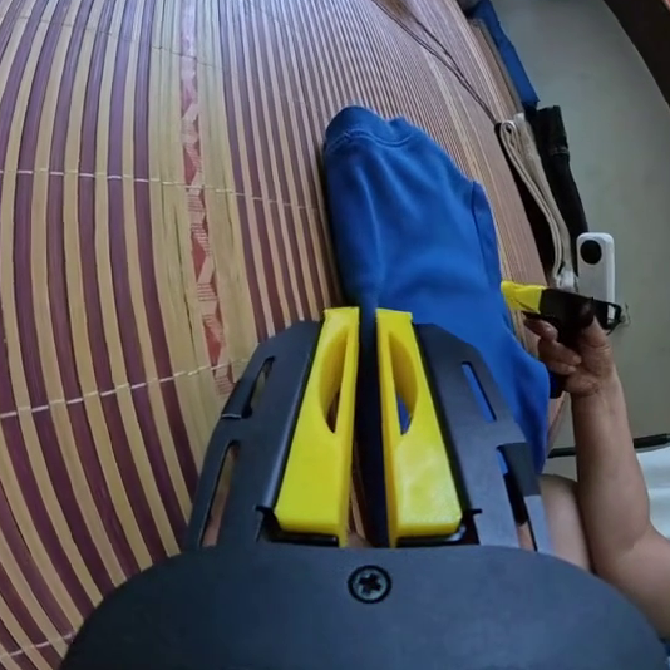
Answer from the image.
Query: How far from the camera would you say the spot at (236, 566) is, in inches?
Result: 2.0 inches
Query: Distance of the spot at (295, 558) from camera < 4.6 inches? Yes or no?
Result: yes
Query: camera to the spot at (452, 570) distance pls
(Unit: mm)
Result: 48 millimetres
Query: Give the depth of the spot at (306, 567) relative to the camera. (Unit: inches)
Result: 2.0 inches
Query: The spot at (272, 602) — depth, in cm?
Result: 4.6 centimetres
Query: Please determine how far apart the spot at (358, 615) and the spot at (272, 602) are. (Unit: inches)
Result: 0.5 inches
